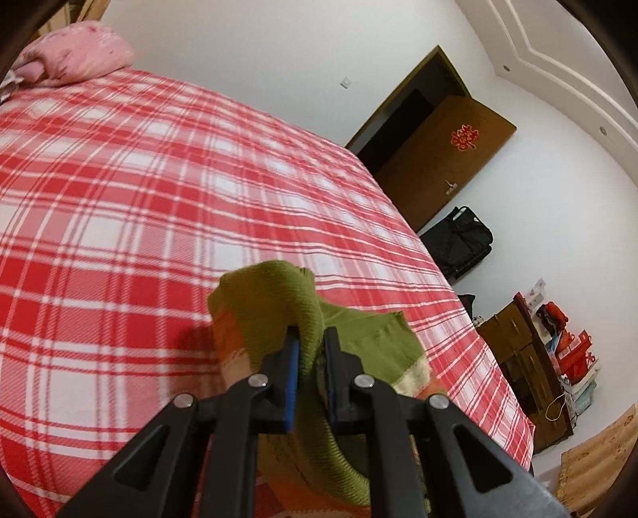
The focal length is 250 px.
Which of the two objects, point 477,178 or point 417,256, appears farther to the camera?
point 477,178

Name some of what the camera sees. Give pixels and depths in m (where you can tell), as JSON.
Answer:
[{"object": "pink pillow", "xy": [75, 52]}, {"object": "sweater", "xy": [275, 302], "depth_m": 0.127}, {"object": "bed", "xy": [119, 207], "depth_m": 0.213}]

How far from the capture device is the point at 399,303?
47.0 cm

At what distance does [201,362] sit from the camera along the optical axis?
18.9cm

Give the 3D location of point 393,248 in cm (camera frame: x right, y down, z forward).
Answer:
(23.5, -6.5, 66.8)

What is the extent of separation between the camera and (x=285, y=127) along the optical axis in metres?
0.94

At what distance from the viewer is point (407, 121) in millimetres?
3347

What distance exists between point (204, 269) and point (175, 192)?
13.4 cm

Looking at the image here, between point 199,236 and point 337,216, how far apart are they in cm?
34.9

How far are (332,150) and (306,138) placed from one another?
180 mm

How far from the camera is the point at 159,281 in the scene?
8.13 inches

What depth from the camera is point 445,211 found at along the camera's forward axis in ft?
7.25

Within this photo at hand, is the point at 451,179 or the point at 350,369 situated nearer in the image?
the point at 350,369

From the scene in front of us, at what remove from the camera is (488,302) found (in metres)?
1.75

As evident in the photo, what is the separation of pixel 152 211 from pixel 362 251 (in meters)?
0.40

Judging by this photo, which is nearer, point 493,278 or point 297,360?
point 297,360

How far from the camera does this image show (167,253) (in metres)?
0.23

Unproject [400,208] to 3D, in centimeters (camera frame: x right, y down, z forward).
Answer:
(99.5, -70.8, 255.4)
